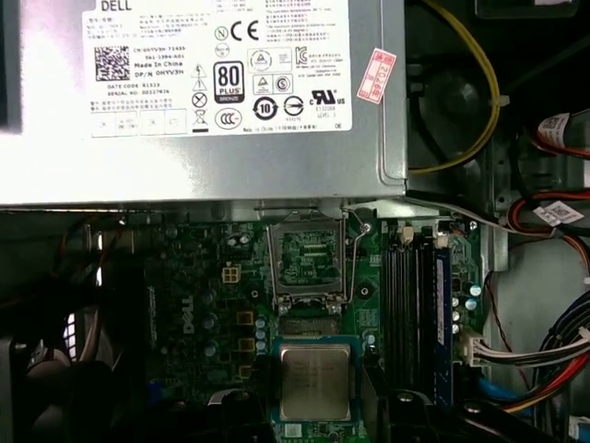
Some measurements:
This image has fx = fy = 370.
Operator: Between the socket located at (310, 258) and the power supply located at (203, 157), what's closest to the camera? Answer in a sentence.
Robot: It looks like the power supply is nearer.
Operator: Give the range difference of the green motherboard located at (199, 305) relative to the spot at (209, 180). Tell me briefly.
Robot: Just about 5.6 inches.
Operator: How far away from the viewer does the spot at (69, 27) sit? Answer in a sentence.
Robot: I'd say 4.1 inches.
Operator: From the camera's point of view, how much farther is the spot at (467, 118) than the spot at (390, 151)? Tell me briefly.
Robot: by 5.9 inches
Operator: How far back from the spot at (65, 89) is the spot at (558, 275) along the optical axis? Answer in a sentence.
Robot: It's 6.2 inches farther away.
